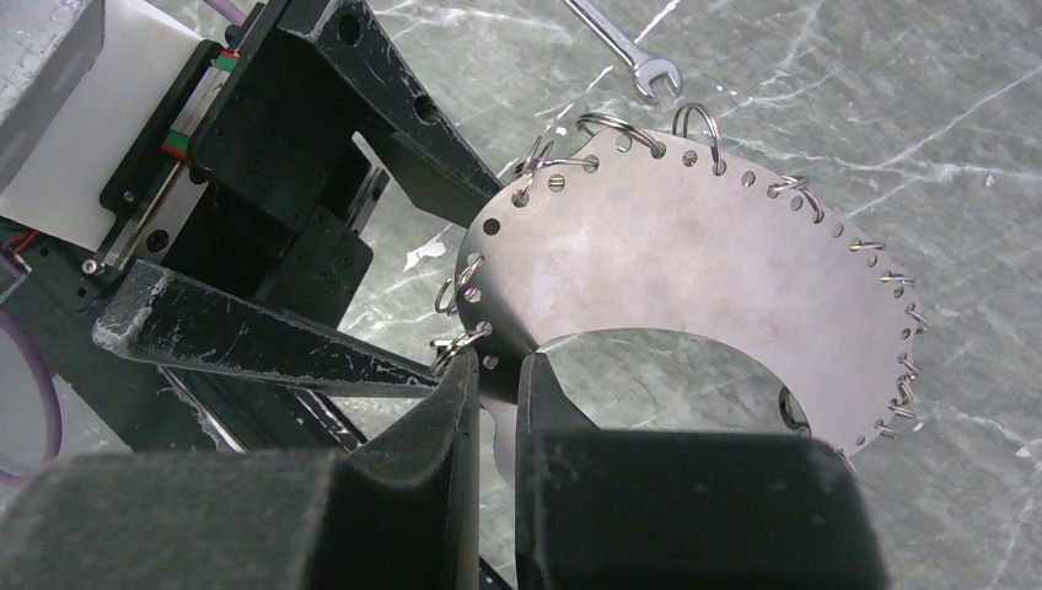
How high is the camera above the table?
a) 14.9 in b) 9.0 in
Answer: a
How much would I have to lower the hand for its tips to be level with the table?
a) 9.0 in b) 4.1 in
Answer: a
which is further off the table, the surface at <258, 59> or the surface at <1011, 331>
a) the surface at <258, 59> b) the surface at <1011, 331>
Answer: a
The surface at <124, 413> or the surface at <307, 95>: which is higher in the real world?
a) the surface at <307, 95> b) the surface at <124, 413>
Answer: a
